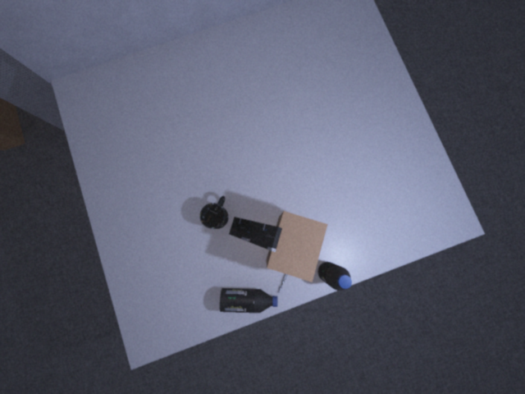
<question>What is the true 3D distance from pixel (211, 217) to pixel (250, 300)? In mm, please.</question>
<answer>268</answer>
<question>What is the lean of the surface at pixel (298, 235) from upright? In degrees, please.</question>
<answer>90</answer>
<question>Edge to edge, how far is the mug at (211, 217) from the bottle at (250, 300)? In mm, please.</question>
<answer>168</answer>
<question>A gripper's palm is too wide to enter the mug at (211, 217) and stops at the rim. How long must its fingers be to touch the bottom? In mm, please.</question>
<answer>69</answer>
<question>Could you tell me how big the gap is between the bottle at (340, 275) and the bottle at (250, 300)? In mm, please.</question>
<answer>133</answer>
